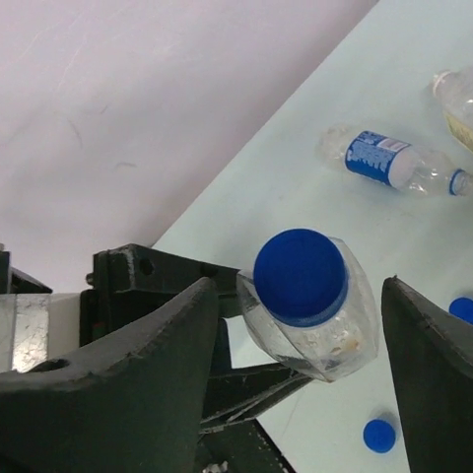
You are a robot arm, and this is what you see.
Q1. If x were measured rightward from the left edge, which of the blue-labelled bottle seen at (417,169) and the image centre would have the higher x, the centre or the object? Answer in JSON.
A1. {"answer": "the object"}

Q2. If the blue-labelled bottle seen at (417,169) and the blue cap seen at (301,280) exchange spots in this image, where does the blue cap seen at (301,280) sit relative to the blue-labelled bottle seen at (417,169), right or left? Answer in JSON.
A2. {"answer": "right"}

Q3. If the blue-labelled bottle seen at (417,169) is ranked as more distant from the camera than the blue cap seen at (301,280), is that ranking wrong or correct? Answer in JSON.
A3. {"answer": "correct"}

